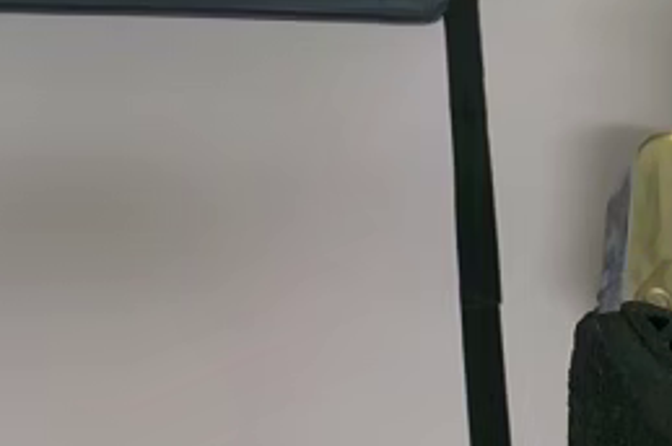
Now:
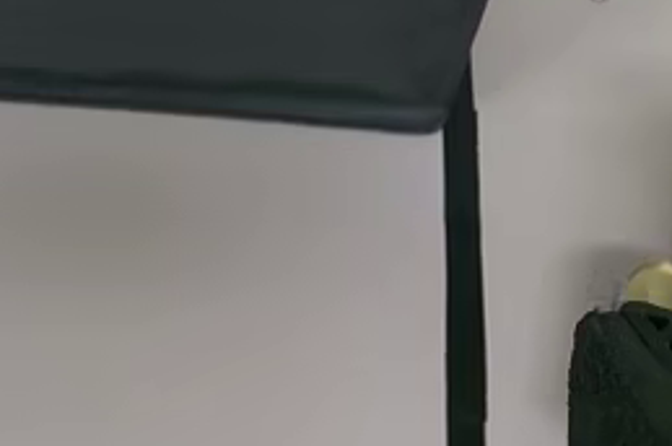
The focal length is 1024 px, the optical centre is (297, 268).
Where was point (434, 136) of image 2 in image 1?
[435, 23]
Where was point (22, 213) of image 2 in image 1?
[18, 121]
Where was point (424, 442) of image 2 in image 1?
[438, 326]
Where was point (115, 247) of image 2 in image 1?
[115, 149]
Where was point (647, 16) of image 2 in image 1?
out of view
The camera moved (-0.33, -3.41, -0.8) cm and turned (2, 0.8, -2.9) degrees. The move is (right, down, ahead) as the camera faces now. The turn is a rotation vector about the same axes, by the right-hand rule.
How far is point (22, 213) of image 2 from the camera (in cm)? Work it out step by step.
Match in image 1: (18, 121)
Lens distortion: small
Without the rotation = (18, 121) rotated by (-2, -0.8, 2.9) degrees = (11, 143)
Disparity in y = 143 - 213 = -70 px
Pixels from centre = 143 - 268 = -125 px
Depth = (focal length · move down - pixels from centre · move ahead) / disparity = (1024 · (-3.41) - (-125) · (-0.8)) / (-70) = (-3491.84 - 100) / (-70) = -3591.84 / (-70) = 51.3 cm
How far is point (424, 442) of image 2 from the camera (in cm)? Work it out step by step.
Match in image 1: (438, 326)
Lens distortion: small
Without the rotation = (438, 326) rotated by (-2, -0.8, 2.9) degrees = (420, 369)
Disparity in y = 369 - 442 = -73 px
Pixels from centre = 369 - 268 = 101 px
Depth = (focal length · move down - pixels from centre · move ahead) / disparity = (1024 · (-3.41) - 101 · (-0.8)) / (-73) = (-3491.84 - (-80.8)) / (-73) = -3411.04 / (-73) = 46.7 cm
